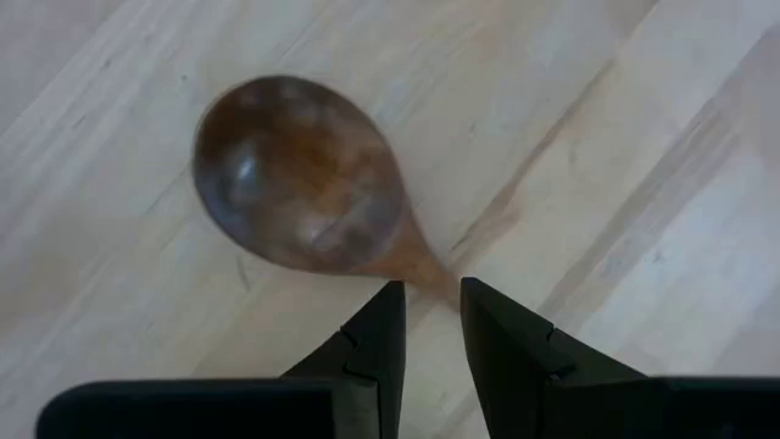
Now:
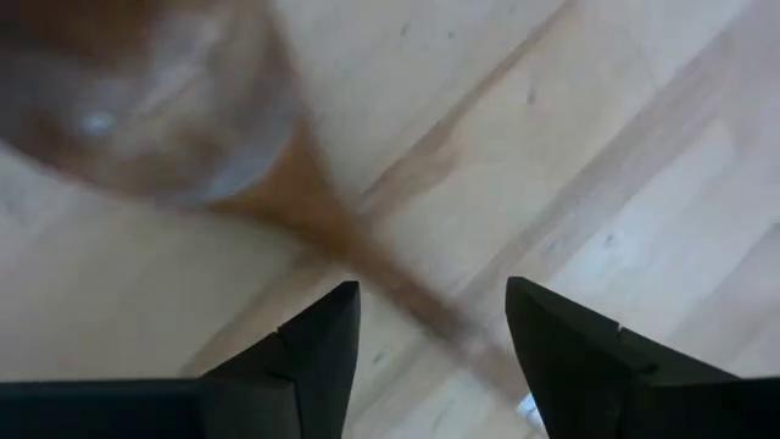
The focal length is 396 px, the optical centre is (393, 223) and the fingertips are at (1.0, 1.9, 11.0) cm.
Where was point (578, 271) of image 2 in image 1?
[633, 286]
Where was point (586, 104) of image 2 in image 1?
[618, 154]
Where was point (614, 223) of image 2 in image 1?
[660, 243]
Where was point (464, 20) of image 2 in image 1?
[513, 115]
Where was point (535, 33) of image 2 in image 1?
[567, 113]
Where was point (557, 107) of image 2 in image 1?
[594, 162]
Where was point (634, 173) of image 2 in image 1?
[670, 201]
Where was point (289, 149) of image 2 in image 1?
[403, 227]
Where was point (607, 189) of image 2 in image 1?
[648, 217]
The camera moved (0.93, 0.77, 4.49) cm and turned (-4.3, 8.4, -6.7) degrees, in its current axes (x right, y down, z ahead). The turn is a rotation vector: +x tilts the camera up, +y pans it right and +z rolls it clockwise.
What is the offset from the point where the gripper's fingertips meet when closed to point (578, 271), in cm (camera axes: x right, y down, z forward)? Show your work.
Match in image 1: (633, 286)
Lens distortion: small, but the point shifts too little to triangulate reliably
Depth ≈ 14.5 cm
Right of the camera = (x − centre x) × depth ÷ focal length = (578 − 393) × 14.5 ÷ 396 = 6.8 cm
Down from the camera = (y − centre y) × depth ÷ focal length = (271 − 223) × 14.5 ÷ 396 = 1.8 cm
From the fingertips = (right, down, depth) − fingertips = (6.8, 1.8, 14.5) − (1.0, 1.9, 11.0) = (5.8, -0.1, 3.5) cm
If I closed now, would that point be between the fingertips? no
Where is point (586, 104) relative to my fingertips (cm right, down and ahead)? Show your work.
Match in image 1: (618, 154)
Lens distortion: small
Without the rotation = (618, 154) rotated by (4.3, -8.4, 6.7) degrees = (557, 151)
Disparity in y = 151 − 104 = 47 px
Pixels from centre = 151 − 223 = -72 px
Depth = (focal length × move down − pixels from centre × move ahead) ÷ disparity = (396 × 0.77 − (-72) × 4.49) ÷ 47 = (304.92 − (-323.28)) ÷ 47 = 628.2 ÷ 47 = 13.4 cm
Right of the camera = (x − centre x) × depth ÷ focal length = (586 − 393) × 13.4 ÷ 396 = 6.5 cm
Down from the camera = (y − centre y) × depth ÷ focal length = (104 − 223) × 13.4 ÷ 396 = -4.0 cm
From the fingertips = (right, down, depth) − fingertips = (6.5, -4.0, 13.4) − (1.0, 1.9, 11.0) = (5.5, -5.9, 2.4) cm
If I closed now, would that point be between the fingertips? no
